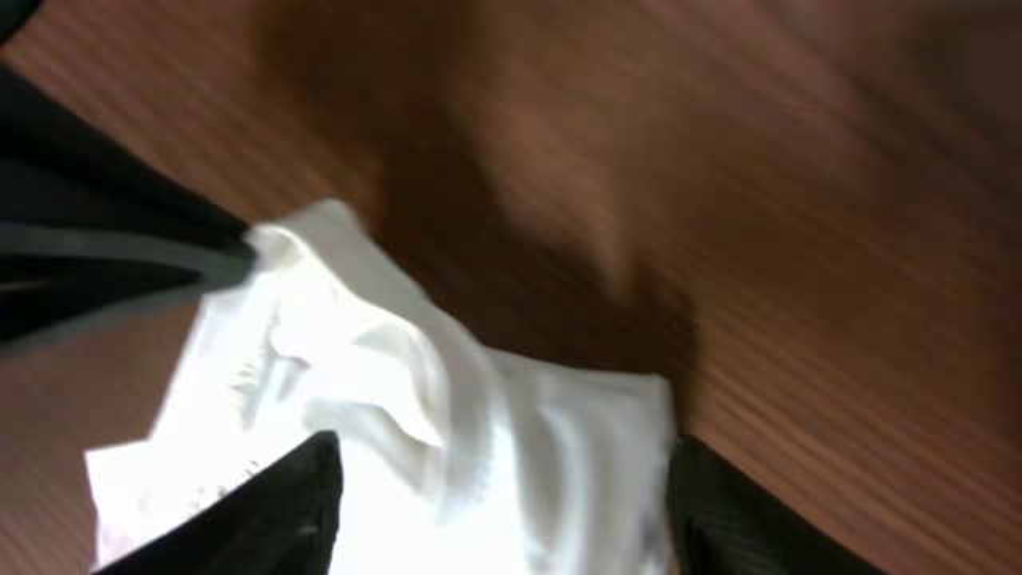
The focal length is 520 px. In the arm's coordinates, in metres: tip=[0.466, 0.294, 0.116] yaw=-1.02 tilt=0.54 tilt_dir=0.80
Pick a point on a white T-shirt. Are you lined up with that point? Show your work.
White T-shirt: at (478, 432)
Spot straight below the gripper: (533, 426)
Gap right in the image ≈ -0.014 m
Gap up in the image ≈ -0.001 m
Image right, in the arm's axes = (cos(yaw), sin(yaw)) = (cos(-1.02), sin(-1.02)) = (0.523, -0.852)
Image up, in the arm's axes = (-sin(yaw), cos(yaw)) = (0.852, 0.523)
Move = gap right × image right + gap up × image up = -0.014 × (0.523, -0.852) + (-0.001) × (0.852, 0.523) = (-0.008, 0.011) m
Target = tip + move = (0.466, 0.294) + (-0.008, 0.011) = (0.458, 0.305) m
Length of the move = √((-0.008)² + 0.011²) = 0.014 m
Lined up (within 0.02 m)? 0.014 < 0.02, so yes
